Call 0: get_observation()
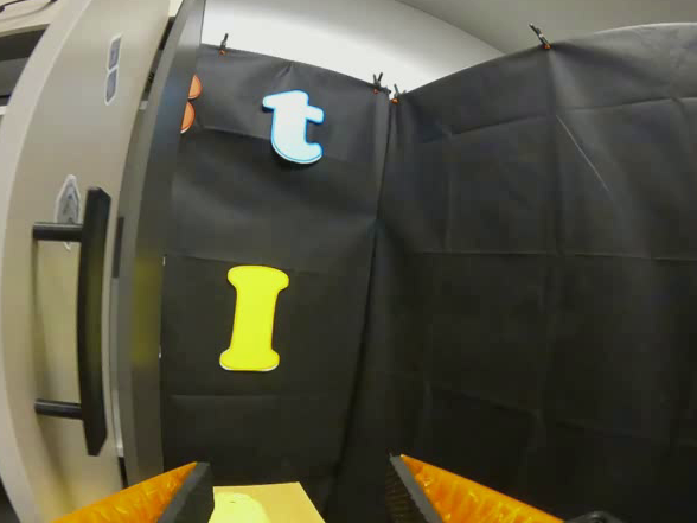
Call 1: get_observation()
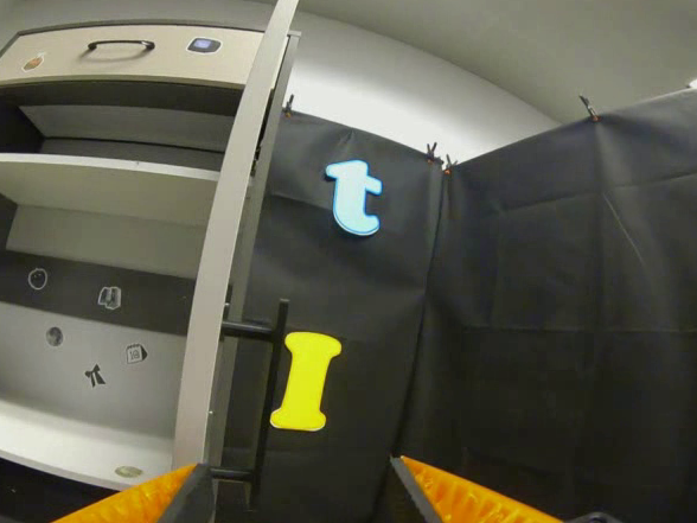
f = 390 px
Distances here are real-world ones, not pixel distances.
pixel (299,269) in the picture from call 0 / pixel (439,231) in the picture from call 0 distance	0.407 m
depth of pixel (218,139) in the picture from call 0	0.970 m
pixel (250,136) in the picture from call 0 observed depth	1.018 m
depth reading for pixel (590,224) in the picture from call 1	0.818 m
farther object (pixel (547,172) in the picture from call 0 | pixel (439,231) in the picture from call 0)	Pixel (439,231) in the picture from call 0
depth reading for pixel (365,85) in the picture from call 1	1.604 m
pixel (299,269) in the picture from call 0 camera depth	1.066 m
